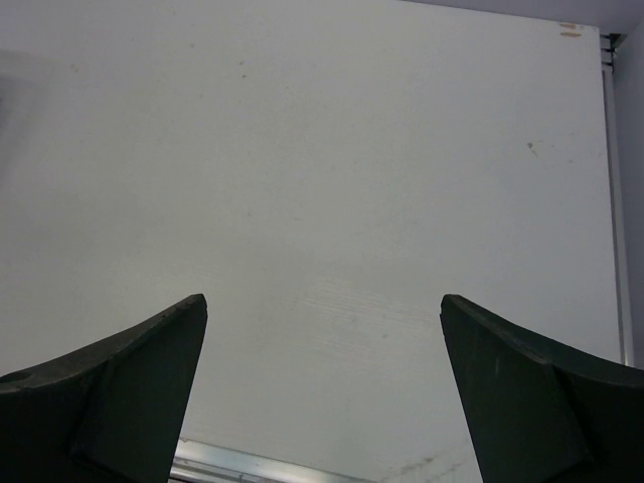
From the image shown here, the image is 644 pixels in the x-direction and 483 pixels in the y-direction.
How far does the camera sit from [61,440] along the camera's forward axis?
0.068 m

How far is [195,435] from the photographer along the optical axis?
414 mm

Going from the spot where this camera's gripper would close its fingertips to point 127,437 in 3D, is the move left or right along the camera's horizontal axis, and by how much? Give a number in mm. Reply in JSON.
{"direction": "left", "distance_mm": 44}

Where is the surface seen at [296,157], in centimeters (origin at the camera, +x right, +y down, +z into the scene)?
(-4.2, -11.8, 54.2)

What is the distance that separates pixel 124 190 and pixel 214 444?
339 mm

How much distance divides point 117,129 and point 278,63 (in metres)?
0.256

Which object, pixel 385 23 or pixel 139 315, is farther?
pixel 385 23

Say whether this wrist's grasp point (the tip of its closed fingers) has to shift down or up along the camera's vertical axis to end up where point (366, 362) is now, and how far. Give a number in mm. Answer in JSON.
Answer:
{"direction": "down", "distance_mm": 109}

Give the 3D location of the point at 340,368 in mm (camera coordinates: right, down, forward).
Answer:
(15, 138, 438)

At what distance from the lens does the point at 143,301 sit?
1.535 feet

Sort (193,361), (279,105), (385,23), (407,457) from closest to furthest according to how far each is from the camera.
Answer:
(193,361)
(407,457)
(279,105)
(385,23)

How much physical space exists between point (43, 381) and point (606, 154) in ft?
2.161

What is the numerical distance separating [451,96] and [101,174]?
1.667ft

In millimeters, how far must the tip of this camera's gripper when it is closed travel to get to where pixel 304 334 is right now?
314

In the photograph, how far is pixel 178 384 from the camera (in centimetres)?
12.1

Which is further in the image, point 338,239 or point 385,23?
point 385,23

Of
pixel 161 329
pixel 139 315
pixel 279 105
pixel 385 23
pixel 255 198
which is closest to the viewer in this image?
pixel 161 329

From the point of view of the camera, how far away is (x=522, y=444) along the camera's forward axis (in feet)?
0.294

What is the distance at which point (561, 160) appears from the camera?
21.17 inches

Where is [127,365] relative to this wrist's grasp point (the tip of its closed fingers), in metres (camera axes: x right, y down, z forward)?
(-0.044, 0.005, -0.058)

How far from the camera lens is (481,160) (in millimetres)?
538

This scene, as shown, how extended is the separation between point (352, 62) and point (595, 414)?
622 mm

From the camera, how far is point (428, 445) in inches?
16.09

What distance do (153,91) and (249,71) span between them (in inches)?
5.72

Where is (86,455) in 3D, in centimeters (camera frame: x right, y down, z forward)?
(-4.6, 4.0, 7.5)

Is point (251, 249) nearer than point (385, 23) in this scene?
Yes

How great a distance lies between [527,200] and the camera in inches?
20.28
